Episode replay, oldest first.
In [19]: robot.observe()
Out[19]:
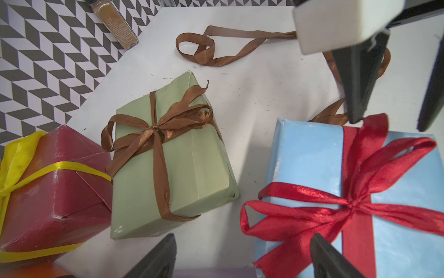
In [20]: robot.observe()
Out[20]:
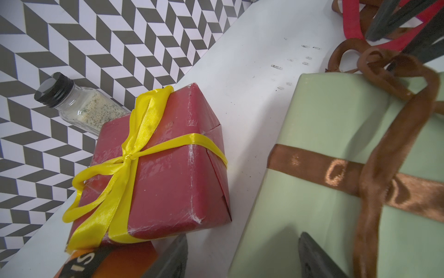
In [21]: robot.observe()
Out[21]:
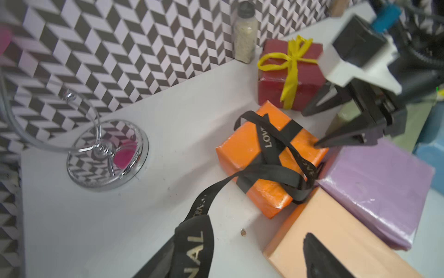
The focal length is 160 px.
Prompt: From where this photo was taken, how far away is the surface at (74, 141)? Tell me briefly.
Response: 34.9 cm, roughly.

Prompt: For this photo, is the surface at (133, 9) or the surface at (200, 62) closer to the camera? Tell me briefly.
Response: Pretty sure it's the surface at (133, 9).

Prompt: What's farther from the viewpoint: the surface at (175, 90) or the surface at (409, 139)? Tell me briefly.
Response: It would be the surface at (175, 90).

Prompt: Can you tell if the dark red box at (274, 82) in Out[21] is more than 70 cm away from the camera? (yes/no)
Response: No

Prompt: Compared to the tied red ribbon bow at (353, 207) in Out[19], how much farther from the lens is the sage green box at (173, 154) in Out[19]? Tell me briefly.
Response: Looks like 6.2 cm.

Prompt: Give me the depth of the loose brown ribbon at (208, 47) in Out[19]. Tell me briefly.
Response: Around 33.2 cm.

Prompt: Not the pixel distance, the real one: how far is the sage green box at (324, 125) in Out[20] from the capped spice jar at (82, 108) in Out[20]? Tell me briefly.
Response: It's about 32.1 cm.

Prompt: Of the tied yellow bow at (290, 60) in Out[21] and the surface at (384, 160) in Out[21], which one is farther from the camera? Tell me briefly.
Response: The tied yellow bow at (290, 60) in Out[21] is more distant.

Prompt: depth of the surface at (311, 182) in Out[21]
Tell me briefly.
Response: About 24.1 cm.

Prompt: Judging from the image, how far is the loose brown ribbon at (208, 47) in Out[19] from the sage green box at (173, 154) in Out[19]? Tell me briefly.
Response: The distance is about 25.7 cm.

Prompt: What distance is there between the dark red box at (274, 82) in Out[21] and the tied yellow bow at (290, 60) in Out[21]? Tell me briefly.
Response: It comes to 5.8 cm.

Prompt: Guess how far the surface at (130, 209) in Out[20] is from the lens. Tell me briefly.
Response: Maybe 12.9 cm.

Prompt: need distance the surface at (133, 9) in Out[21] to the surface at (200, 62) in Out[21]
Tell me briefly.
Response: Looks like 17.5 cm.

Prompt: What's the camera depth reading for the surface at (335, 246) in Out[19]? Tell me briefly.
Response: 10.9 cm.

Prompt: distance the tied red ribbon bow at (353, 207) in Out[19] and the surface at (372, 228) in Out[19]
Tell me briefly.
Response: roughly 1.6 cm

